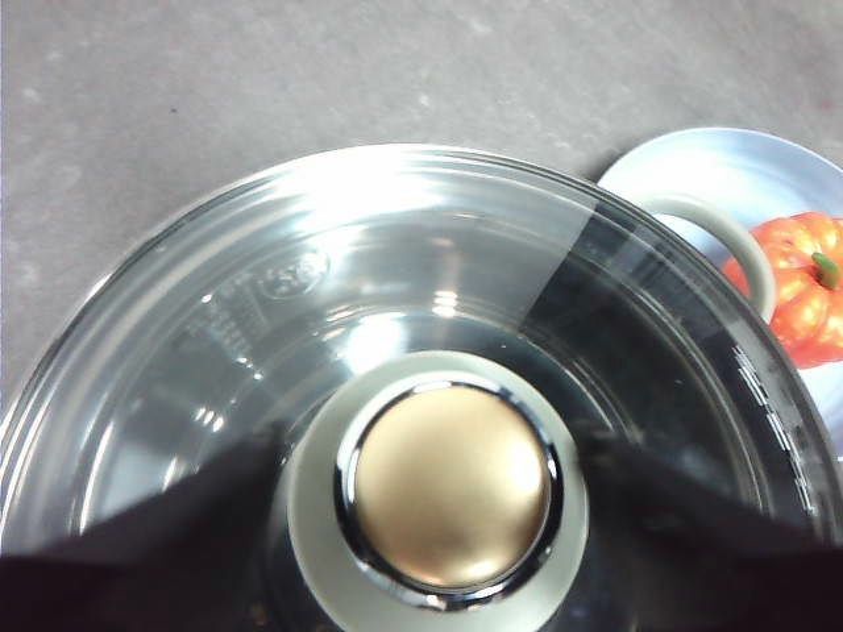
The lateral shift required before the jaws line up with the knob @ 455,487 is 0.4 cm right.
